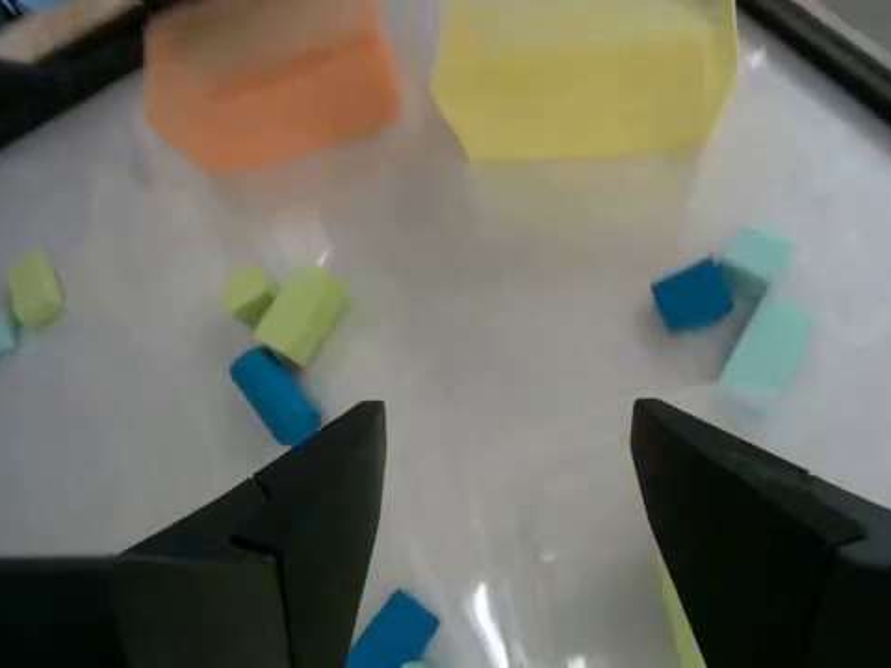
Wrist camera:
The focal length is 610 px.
Q: To bring the yellow-green block at <297, 321> to the yellow bin at <546, 49>, should the robot move it toward the left or the right side of the image?
A: right
Q: Relative to the photo, should the dark blue block at <398, 633> be pushed down or up so it arrives at the yellow bin at <546, 49>?
A: up
Q: For a robot that picked up the dark blue block at <398, 633>, which way would it carry it to reach the yellow bin at <546, 49>, left or right in the frame?
A: right
Q: Is the yellow-green block at <297, 321> narrow enough for gripper fingers that max out at 2 centimetres? (Y/N)
A: N
Q: Tell me whether the yellow bin at <546, 49> needs to go down or up in the image to reach the yellow-green block at <297, 321>.
A: down
